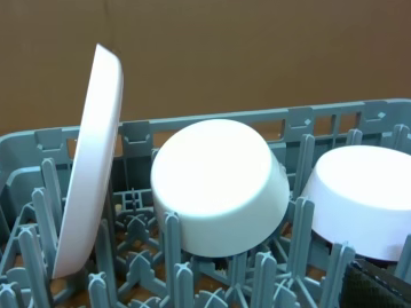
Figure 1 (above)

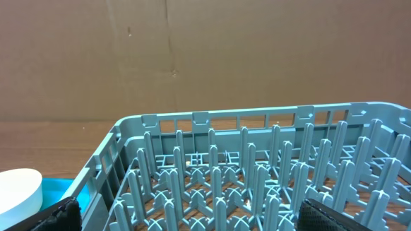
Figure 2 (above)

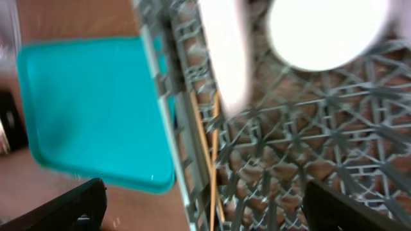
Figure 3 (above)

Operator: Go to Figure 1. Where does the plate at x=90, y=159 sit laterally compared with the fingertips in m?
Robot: 0.042 metres left
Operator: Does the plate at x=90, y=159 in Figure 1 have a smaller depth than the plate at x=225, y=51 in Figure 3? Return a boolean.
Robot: false
